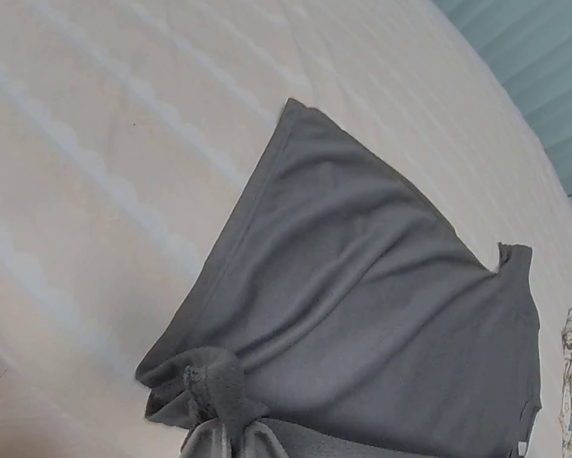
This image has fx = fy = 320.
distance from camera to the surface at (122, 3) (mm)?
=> The camera is 250mm from the surface at (122, 3).
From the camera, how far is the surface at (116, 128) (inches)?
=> It's roughly 8.0in from the lens.
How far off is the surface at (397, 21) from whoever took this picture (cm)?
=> Roughly 63.7cm from the viewpoint.
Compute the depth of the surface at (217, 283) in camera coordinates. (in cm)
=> The depth is 20.3cm.
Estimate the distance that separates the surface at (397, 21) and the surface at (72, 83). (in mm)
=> It's about 697mm.
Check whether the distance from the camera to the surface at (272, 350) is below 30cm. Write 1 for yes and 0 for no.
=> 1
